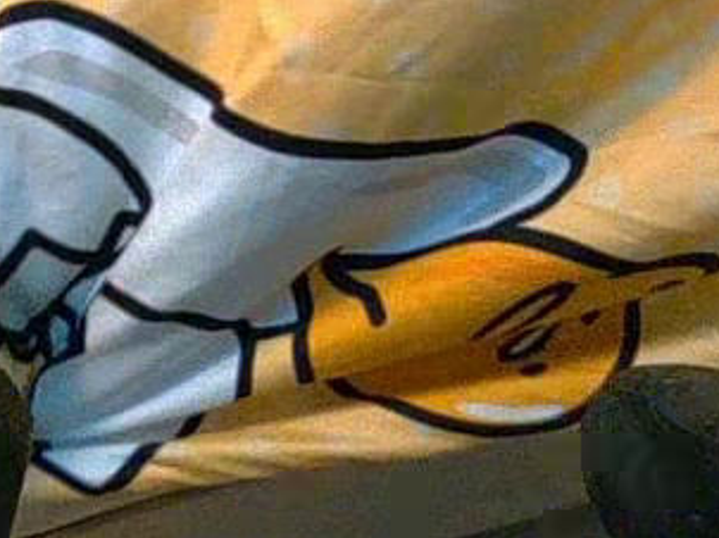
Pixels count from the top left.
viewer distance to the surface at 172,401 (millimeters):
327
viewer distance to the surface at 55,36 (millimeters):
295
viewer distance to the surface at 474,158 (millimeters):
283
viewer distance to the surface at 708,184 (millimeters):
282
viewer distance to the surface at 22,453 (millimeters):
100
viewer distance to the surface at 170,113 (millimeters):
296
